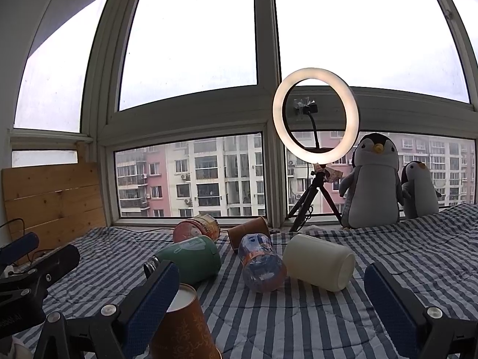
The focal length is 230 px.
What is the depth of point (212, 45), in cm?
67.0
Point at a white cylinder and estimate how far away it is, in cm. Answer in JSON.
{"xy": [317, 261], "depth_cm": 31.6}
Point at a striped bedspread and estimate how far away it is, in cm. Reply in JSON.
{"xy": [305, 351], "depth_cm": 19.5}
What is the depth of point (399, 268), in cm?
34.6
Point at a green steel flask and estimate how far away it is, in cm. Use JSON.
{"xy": [197, 258], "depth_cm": 34.3}
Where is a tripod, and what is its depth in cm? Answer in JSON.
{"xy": [311, 193], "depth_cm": 61.9}
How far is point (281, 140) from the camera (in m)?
0.646
